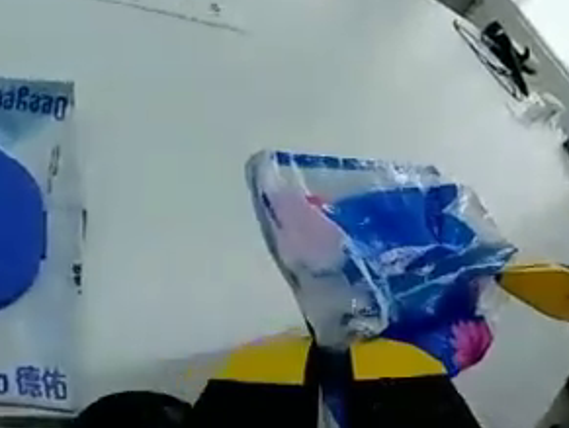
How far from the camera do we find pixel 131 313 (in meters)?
0.24

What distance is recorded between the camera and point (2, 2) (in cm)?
28.0

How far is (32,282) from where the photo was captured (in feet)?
0.67

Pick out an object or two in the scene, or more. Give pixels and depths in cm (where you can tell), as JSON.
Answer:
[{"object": "white table", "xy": [219, 110], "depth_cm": 37.4}, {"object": "black cable coil", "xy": [106, 425]}, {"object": "crinkled blue plastic bag", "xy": [370, 247]}]

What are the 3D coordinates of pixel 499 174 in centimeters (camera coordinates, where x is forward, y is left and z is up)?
(69.4, -40.1, 6.5)

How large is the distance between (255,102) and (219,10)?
155mm

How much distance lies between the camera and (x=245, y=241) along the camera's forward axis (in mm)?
316

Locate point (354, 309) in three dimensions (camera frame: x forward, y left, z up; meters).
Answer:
(0.108, -0.018, -0.026)

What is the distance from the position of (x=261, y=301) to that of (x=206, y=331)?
51 millimetres

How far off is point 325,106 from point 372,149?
7.7 centimetres

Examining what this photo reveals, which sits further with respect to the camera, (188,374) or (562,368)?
(562,368)

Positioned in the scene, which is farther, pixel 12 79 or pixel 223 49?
pixel 223 49

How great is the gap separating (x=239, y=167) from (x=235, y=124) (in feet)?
0.17

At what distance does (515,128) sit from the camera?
3.137ft

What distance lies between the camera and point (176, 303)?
0.851 feet

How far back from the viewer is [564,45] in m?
1.83

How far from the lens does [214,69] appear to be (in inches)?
15.75

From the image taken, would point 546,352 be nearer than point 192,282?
No
